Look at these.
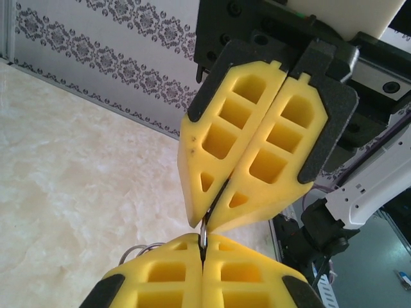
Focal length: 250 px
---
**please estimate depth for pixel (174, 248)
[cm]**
About 7.9 centimeters.

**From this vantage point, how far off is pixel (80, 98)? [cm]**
I'd estimate 58.6 centimeters.

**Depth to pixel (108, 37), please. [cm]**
59.2 centimeters or so.

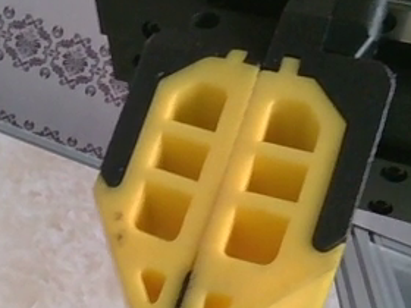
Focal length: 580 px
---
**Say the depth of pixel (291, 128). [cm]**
12.3 centimeters or so.

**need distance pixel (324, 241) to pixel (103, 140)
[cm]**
65.1 centimeters

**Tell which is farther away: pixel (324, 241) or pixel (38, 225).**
It's pixel (38, 225).

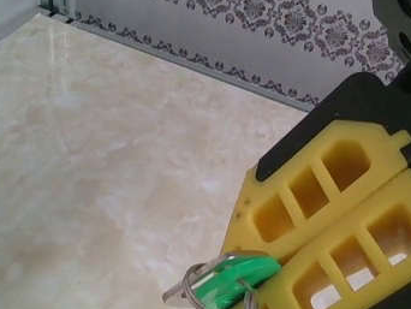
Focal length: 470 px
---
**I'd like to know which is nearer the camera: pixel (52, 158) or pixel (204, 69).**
Going with pixel (52, 158).

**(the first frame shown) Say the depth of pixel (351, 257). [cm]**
Somewhere near 61.6 centimeters.

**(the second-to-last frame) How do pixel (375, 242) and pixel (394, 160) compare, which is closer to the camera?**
It's pixel (394, 160).

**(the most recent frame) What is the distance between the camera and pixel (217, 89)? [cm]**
Estimated at 62.4 centimeters.

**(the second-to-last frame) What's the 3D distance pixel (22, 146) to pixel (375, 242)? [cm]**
It comes to 47.0 centimeters.

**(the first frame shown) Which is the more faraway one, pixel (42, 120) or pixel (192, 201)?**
It would be pixel (42, 120).

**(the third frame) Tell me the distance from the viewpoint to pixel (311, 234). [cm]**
It's 10.8 centimeters away.

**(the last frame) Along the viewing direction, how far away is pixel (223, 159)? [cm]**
Approximately 52.7 centimeters.

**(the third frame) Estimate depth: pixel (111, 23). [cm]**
The depth is 75.7 centimeters.

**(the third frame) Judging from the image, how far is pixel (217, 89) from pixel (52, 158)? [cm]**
Just about 23.5 centimeters.

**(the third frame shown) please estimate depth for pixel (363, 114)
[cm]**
Its depth is about 10.5 centimeters.

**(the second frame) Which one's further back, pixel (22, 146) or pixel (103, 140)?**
Looks like pixel (103, 140).

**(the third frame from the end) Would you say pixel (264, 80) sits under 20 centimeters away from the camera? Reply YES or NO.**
YES

